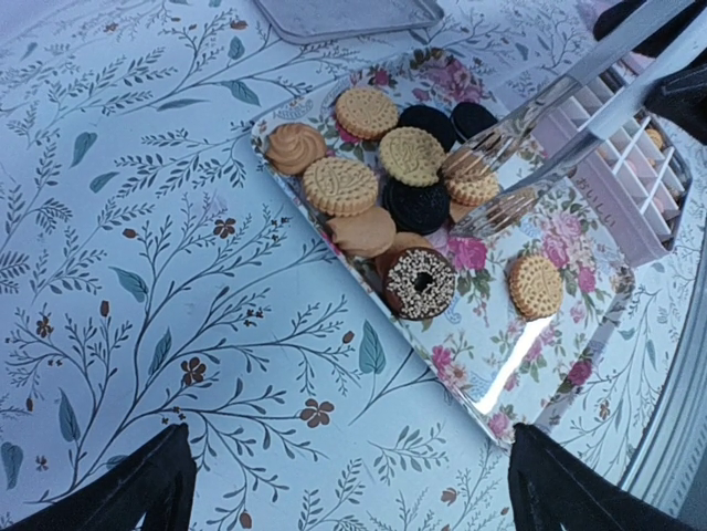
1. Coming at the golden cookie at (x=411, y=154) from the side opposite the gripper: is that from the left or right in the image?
right
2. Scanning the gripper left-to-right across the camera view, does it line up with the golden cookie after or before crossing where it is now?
after
